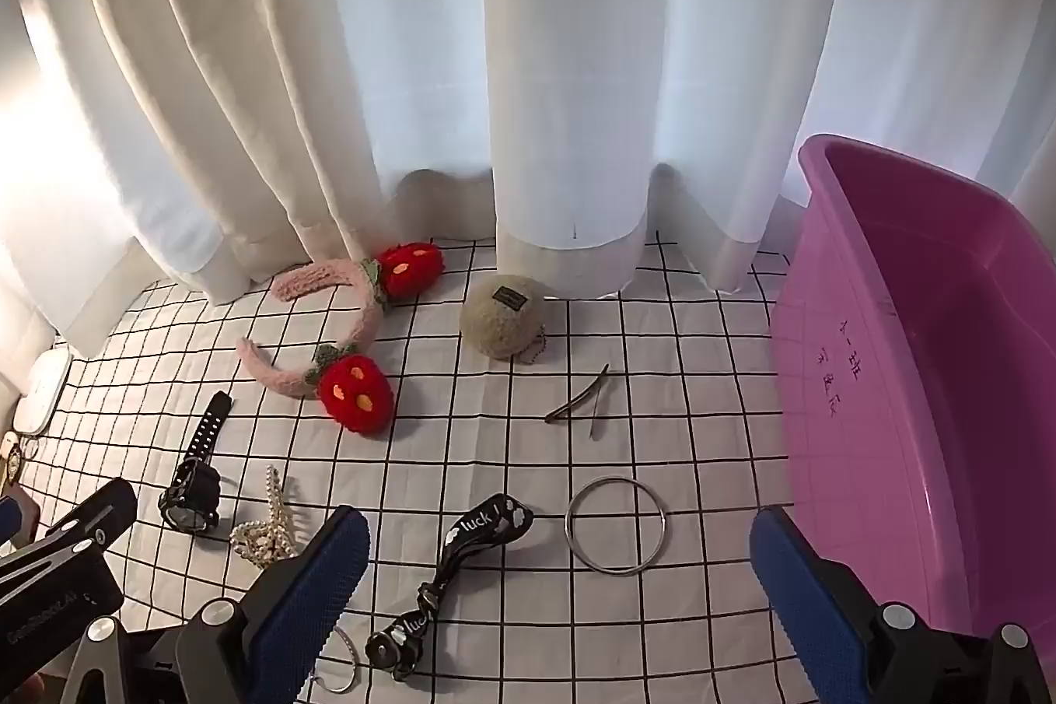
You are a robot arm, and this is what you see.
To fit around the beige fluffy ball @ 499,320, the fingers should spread 6.7 cm.
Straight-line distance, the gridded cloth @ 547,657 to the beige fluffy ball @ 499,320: 25.2 cm.
